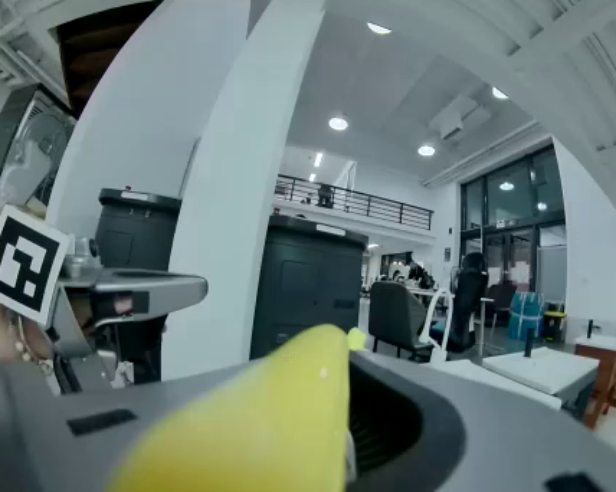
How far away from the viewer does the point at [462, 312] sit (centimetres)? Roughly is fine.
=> ~145 cm.
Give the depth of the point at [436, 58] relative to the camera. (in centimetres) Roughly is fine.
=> ~286 cm.
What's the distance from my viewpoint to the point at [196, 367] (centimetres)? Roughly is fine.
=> ~47 cm.
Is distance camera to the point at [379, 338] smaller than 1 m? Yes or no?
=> No.
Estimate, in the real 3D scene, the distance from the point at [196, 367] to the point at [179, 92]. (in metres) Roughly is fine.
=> ~2.15 m.
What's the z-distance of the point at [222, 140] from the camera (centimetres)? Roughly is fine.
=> ~53 cm.
